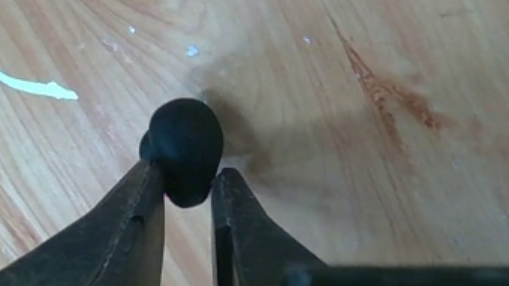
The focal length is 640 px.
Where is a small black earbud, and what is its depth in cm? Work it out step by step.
Position in the image: (183, 145)
Opposite edges: (165, 194), (199, 101)
Size in pixels = √((199 - 165)² + (194 - 101)²) = 99 px
True size ≈ 2.3 cm
Depth = focal length × true size / size in pixels = 640 × 2.3 / 99 = 14.9 cm
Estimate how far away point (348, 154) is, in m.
0.14
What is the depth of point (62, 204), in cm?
19.5
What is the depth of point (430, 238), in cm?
13.6
